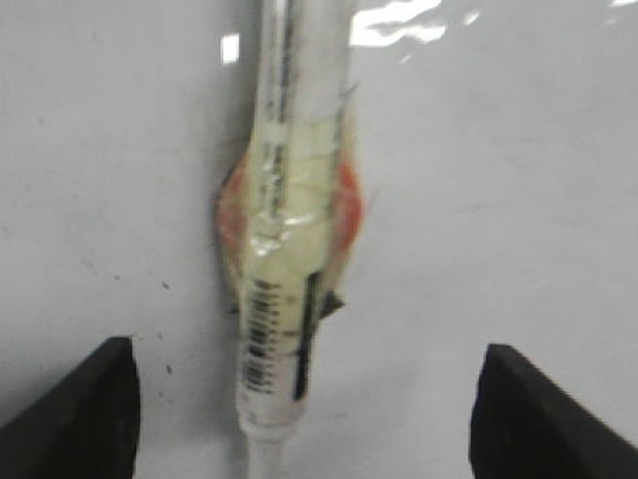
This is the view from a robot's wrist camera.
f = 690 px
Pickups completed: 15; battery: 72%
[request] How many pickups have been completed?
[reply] 15 pickups
[request] How far does the camera sit from the point at x=635, y=62? (Unit: millimeters) Roughly is fine.
[reply] Roughly 154 millimeters.
[request] depth of the point @ x=291, y=208
(Unit: millimeters) Roughly is fine.
[reply] Roughly 126 millimeters.
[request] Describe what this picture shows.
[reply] A long, pale, shiny object with dark printed marks runs down the middle of the view, over a pale grey surface. A reddish patch shows on both sides of it. Two dark, blurry gripper fingers reach in from the lower corners.
[request] Range to the point at x=90, y=281? (Unit: millimeters) Roughly is fine.
[reply] Roughly 147 millimeters.
[request] I want to know how far the point at x=90, y=281 is from the point at x=575, y=245. (Unit: millimeters) Roughly is fine.
[reply] Roughly 113 millimeters.
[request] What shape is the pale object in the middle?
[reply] Long and thin, narrowing at the bottom
